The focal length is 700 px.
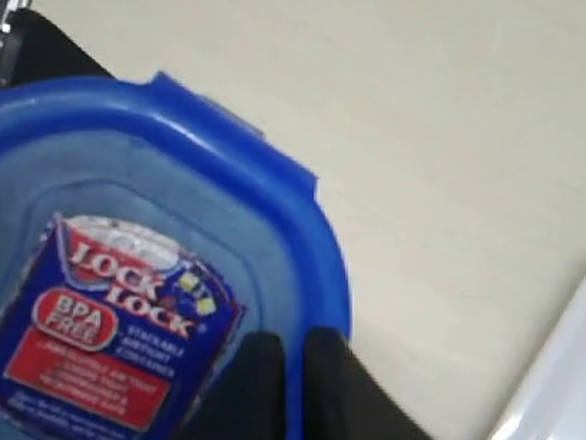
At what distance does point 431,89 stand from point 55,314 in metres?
0.23

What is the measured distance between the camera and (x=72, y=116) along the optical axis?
112 mm

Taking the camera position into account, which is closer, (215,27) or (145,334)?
(145,334)

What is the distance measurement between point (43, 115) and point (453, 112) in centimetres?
22.3

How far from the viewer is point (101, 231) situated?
114 millimetres

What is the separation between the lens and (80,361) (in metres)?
0.11

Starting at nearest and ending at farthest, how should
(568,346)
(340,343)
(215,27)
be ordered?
(340,343), (568,346), (215,27)

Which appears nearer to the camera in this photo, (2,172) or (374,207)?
(2,172)

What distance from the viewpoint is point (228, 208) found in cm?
11.9

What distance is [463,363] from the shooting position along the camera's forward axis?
281 millimetres

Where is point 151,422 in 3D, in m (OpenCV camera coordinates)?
(-0.024, 0.033, 0.116)

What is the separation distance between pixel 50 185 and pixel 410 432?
0.07 meters

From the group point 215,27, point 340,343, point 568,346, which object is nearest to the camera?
point 340,343

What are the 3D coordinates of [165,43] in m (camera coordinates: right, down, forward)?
(-0.058, -0.080, 0.318)

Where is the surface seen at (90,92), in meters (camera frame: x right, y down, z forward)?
(-0.032, -0.020, 0.112)

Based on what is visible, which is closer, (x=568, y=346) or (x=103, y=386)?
(x=103, y=386)

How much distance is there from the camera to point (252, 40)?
316mm

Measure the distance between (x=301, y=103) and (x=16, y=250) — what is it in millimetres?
210

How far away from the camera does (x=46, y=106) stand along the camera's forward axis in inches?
4.36

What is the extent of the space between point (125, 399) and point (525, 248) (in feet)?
0.70

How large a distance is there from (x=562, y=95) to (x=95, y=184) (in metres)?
0.24

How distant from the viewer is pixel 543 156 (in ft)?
0.98

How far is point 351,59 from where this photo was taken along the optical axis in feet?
1.02
